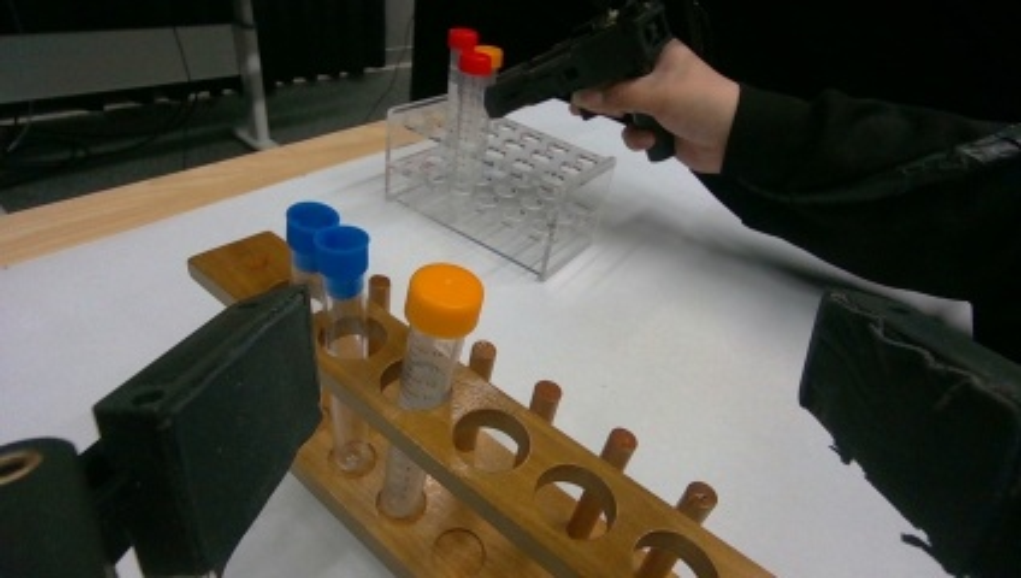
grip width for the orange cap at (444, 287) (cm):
2.0
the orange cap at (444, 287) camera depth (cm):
14.3
